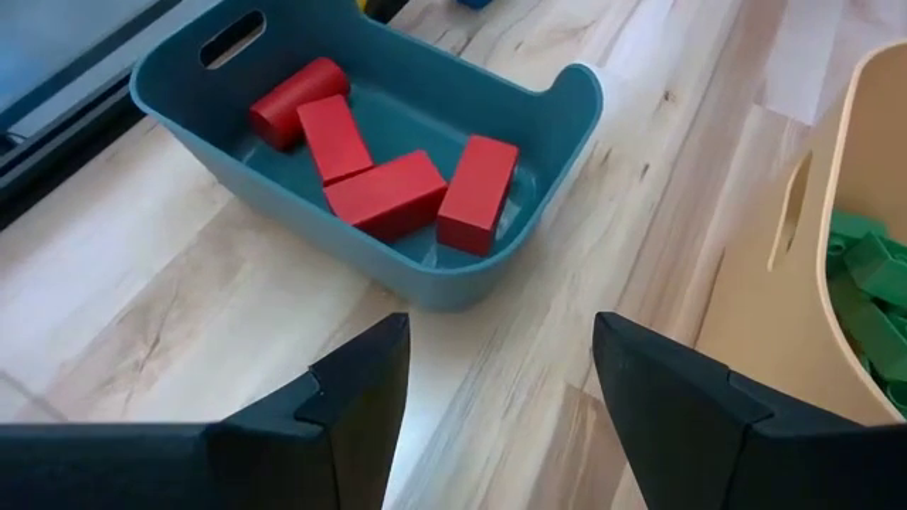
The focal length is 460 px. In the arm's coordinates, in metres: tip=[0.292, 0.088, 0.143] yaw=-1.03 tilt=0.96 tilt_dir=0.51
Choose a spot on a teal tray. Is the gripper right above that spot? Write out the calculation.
Teal tray: pixel (427, 99)
Where the gripper would land: (468, 456)
Offset right in the picture ≈ -0.025 m
Offset up in the picture ≈ 0.210 m
Picture right, in the arm's axes = (cos(yaw), sin(yaw)) = (cos(-1.03), sin(-1.03)) = (0.515, -0.857)
Picture up, in the arm's axes = (-sin(yaw), cos(yaw)) = (0.857, 0.515)
Move = offset right · picture right + offset up · picture up = -0.025 · (0.515, -0.857) + 0.210 · (0.857, 0.515) = (0.167, 0.130) m
New position = tip + move = (0.292, 0.088) + (0.167, 0.130) = (0.459, 0.218) m
Distance to move = √(0.167² + 0.130²) = 0.212 m
Lined up (within 0.02 m)? 0.212 ≥ 0.02, so no
